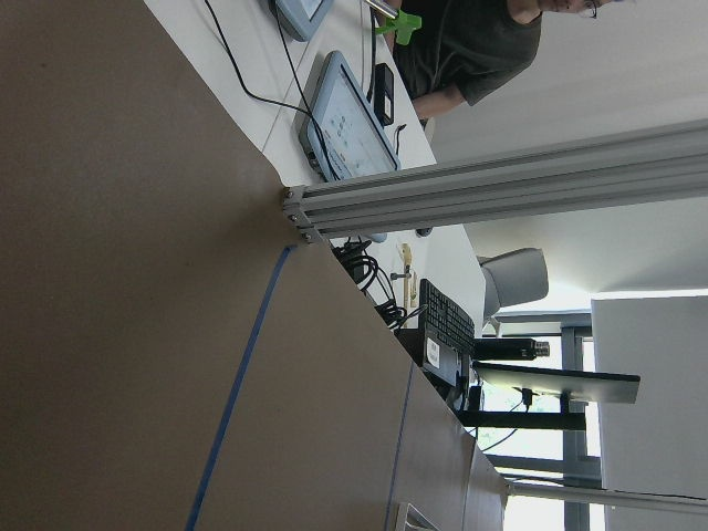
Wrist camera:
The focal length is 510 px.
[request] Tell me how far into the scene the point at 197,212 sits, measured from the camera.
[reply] ~447 millimetres
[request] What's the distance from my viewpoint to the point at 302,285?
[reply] ~587 millimetres
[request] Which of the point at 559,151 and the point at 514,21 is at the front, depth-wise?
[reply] The point at 559,151
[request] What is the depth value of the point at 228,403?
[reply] ~464 millimetres
